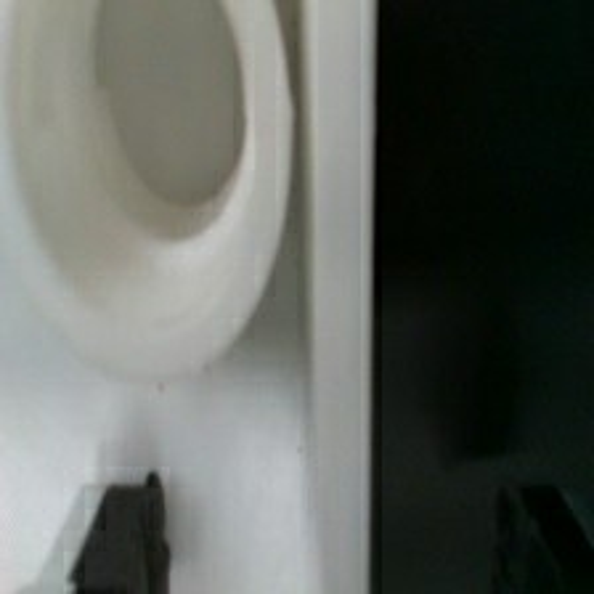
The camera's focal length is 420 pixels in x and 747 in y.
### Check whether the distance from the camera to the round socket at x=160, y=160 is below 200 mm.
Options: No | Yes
Yes

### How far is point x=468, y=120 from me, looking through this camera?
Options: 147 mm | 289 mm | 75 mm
75 mm

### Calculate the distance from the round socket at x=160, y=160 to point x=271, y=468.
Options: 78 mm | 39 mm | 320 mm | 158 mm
39 mm

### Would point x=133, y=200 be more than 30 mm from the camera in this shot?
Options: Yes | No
Yes

